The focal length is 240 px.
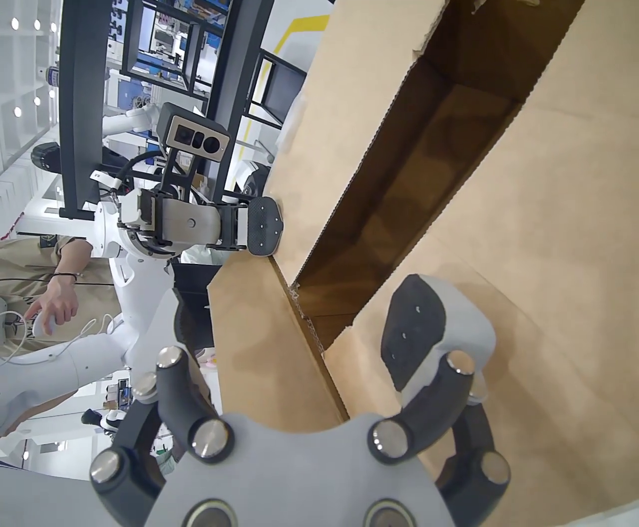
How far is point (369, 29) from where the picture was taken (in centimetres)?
14.6

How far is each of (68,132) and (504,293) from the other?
708 millimetres

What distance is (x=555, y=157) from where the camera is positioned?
74mm

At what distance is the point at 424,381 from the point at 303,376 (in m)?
0.13

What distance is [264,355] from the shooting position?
8.44 inches

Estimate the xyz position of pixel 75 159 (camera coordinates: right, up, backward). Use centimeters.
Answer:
(-50.3, 22.0, -47.4)

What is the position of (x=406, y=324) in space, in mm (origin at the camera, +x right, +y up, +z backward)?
(34, -23, -88)

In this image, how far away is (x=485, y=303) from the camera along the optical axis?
0.303 feet

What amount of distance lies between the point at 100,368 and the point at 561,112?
1.981 ft

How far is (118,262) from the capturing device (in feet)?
1.12

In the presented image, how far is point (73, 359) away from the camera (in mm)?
374

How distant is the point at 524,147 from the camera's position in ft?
0.27

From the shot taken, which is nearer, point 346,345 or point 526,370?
point 526,370

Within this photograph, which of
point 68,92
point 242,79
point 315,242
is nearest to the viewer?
point 315,242

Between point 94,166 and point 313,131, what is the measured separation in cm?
74.7

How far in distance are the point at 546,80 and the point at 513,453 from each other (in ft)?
0.44

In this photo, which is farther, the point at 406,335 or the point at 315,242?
the point at 315,242

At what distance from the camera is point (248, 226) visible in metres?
0.25

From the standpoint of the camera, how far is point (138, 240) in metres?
0.27

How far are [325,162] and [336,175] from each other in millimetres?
20

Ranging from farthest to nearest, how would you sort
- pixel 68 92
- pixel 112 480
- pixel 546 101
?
1. pixel 68 92
2. pixel 546 101
3. pixel 112 480

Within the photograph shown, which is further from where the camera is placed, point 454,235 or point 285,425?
point 285,425

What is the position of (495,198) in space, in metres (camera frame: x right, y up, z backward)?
(0.071, 0.025, -0.090)
